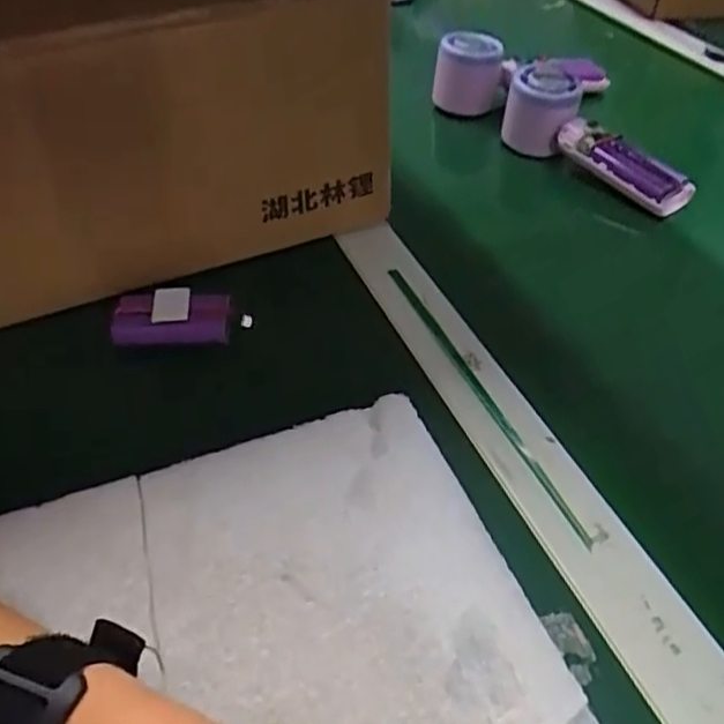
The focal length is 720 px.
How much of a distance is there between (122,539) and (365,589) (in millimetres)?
109

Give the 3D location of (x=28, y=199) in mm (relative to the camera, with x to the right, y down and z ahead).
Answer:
(-210, -102, 450)

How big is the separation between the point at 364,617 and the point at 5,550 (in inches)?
6.22

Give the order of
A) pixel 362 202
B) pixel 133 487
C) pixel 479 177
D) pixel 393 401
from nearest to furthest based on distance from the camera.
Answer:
pixel 133 487 < pixel 393 401 < pixel 362 202 < pixel 479 177

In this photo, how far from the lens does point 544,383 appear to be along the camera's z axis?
2.600 ft

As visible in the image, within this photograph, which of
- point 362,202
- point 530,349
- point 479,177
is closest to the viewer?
point 362,202

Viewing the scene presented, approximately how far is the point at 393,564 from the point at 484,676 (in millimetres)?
58

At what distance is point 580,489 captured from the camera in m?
0.35

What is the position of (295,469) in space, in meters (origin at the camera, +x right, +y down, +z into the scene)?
(-0.032, 0.052, 0.344)

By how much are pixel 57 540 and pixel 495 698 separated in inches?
7.71

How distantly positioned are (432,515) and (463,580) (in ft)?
0.11

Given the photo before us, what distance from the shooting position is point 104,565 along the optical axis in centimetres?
30.5

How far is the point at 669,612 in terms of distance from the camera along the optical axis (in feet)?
1.00

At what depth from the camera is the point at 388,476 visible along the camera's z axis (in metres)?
0.34

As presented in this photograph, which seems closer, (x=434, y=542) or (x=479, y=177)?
(x=434, y=542)

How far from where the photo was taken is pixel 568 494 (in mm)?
352

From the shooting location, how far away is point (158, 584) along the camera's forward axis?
0.30 metres

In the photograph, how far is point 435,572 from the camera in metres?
0.30

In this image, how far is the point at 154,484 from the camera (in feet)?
1.12

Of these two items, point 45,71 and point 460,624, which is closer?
point 460,624

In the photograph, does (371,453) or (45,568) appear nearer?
(45,568)

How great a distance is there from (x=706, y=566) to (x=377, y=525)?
588 mm

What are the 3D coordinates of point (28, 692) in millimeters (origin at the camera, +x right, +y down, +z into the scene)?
(-98, 97, 210)
